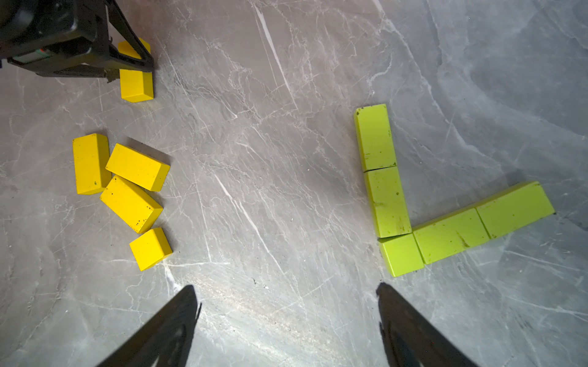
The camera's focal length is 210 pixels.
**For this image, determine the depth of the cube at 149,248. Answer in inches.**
About 8.4 in.

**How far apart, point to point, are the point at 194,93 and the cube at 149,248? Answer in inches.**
About 6.6 in.

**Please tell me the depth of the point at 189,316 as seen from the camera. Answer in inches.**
About 3.5 in.

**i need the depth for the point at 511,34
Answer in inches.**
About 8.8 in.

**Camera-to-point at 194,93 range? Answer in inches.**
About 9.7 in.

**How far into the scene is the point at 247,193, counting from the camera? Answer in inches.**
About 9.0 in.

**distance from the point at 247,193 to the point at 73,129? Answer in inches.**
About 9.2 in.

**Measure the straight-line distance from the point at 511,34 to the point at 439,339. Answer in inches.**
About 12.6 in.

